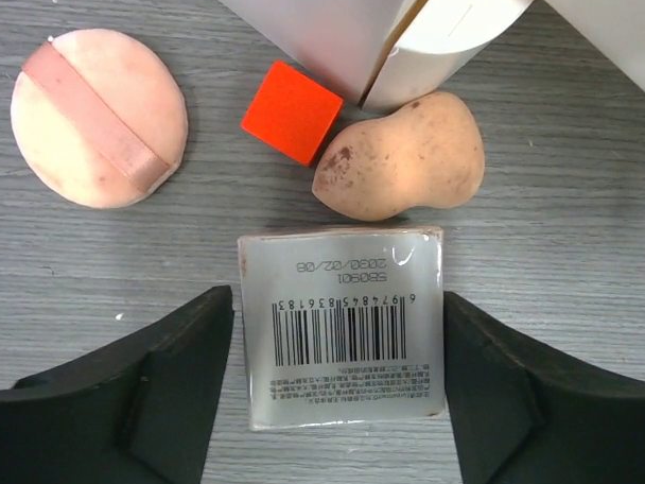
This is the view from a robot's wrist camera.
Prompt: How far is the spot at (372,72) from the spot at (623,41)?
A: 0.132 metres
B: 0.028 metres
C: 0.060 metres
D: 0.290 metres
Response: C: 0.060 metres

Prompt: How far is the spot at (500,48) from the spot at (381,345)?
A: 0.041 metres
B: 0.059 metres
C: 0.119 metres
D: 0.083 metres
Response: C: 0.119 metres

Prompt: How far is the spot at (528,167) from the spot at (617,20)?
A: 0.052 metres
B: 0.098 metres
Response: B: 0.098 metres

Prompt: How far away does the spot at (111,44) sit from the point where this was shot?
A: 0.074 metres
B: 0.156 metres
C: 0.035 metres
D: 0.017 metres
Response: B: 0.156 metres

Prompt: For this image, is the spot at (372,72) less than 0.054 metres away from the camera?
A: No
B: Yes
Response: A: No

